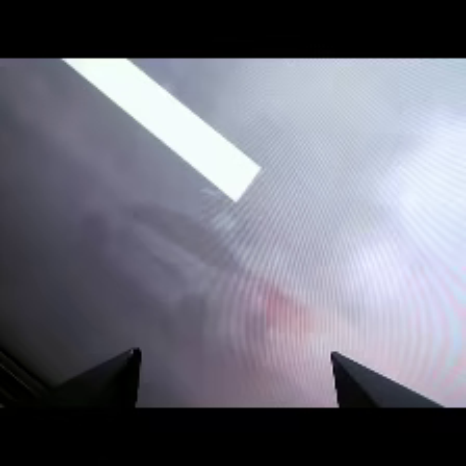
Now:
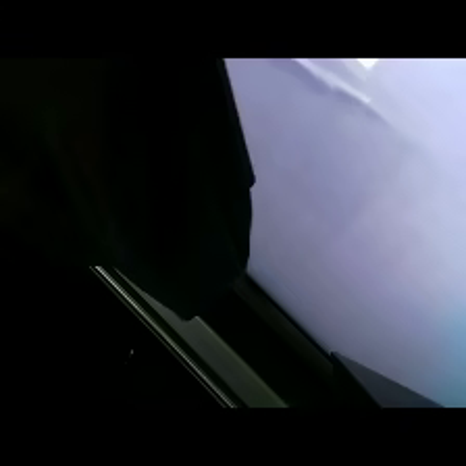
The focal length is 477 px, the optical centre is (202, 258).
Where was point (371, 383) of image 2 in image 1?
on the gripper
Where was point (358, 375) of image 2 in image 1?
on the gripper
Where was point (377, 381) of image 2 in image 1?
on the gripper
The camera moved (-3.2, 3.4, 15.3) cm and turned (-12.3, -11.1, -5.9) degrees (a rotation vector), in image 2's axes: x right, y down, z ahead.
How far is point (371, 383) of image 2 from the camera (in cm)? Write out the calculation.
In image 1: it moves with the camera, so can't triangulate
Depth ≈ 13.3 cm
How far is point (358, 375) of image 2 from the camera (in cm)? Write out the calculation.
In image 1: it moves with the camera, so can't triangulate
Depth ≈ 14.0 cm
